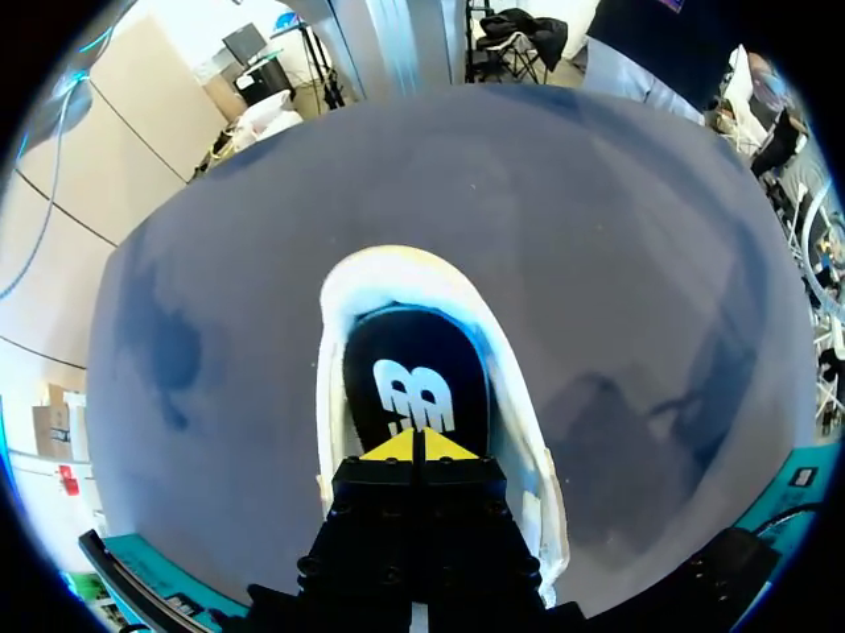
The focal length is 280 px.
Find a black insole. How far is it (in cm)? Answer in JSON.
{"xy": [415, 372], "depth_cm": 10.3}
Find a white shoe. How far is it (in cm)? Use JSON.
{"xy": [379, 277], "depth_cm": 8.9}
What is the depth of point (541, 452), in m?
0.087
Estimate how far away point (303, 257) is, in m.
0.233
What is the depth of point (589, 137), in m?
0.232
